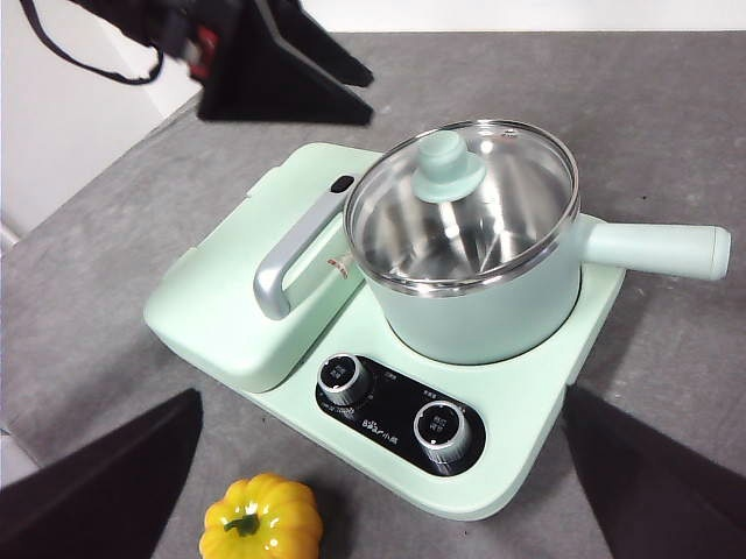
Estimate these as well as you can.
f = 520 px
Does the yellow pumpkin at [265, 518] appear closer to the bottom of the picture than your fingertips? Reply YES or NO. YES.
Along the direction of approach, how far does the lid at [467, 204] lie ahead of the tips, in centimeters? 24 centimeters in the pointing direction.
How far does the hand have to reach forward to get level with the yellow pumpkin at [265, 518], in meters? The yellow pumpkin at [265, 518]: 0.16 meters.
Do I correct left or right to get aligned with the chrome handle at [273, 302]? From what I can see, left.
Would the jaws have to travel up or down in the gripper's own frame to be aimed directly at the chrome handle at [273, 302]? Shift down.
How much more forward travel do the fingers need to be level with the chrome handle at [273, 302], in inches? 10 inches ahead.
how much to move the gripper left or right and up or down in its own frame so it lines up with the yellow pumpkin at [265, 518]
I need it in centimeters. Shift 8 centimeters left and 20 centimeters down.
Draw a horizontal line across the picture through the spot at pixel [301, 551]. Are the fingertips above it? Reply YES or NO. YES.
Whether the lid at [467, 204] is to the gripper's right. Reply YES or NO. YES
